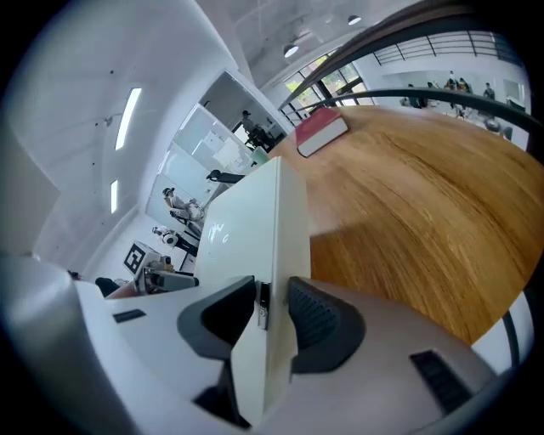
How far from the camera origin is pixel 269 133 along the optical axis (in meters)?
3.337

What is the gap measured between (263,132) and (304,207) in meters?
3.443

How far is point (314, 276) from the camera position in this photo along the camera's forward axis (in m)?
0.171

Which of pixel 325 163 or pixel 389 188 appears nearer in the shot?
pixel 389 188

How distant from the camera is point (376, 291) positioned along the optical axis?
10.5 cm

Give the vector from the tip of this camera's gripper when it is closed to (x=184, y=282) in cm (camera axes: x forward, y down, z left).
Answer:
(7.3, 6.4, 14.3)

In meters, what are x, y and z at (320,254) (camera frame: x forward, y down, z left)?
(0.185, 0.062, -0.075)

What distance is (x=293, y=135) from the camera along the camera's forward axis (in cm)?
66.4

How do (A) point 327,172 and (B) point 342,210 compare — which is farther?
(A) point 327,172

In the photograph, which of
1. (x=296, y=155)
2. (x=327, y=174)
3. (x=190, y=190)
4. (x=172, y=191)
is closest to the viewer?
(x=327, y=174)

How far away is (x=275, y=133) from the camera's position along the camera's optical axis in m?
4.328

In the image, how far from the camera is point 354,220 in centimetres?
17.5

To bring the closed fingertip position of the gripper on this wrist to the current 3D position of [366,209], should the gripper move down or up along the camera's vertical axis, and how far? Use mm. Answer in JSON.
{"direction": "up", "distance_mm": 60}

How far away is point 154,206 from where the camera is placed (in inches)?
135.42

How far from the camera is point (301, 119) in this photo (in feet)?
5.978

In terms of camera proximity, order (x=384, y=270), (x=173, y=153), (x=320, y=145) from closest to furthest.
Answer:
(x=384, y=270), (x=320, y=145), (x=173, y=153)

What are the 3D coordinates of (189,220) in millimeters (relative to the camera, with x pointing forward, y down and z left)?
(2398, 129, 1712)

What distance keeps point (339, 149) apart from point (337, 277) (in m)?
0.308

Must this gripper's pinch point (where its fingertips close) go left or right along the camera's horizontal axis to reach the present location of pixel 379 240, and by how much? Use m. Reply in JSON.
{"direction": "right", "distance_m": 0.143}

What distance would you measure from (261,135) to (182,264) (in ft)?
17.112

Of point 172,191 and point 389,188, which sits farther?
point 172,191

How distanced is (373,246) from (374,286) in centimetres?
4.9

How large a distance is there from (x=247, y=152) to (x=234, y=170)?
0.568 m

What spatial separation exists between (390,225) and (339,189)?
117mm

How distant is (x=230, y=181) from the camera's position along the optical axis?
1.606 m

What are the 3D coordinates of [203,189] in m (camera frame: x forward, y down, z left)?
(3.242, -0.697, 1.888)

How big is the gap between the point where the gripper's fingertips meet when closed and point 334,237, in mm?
131
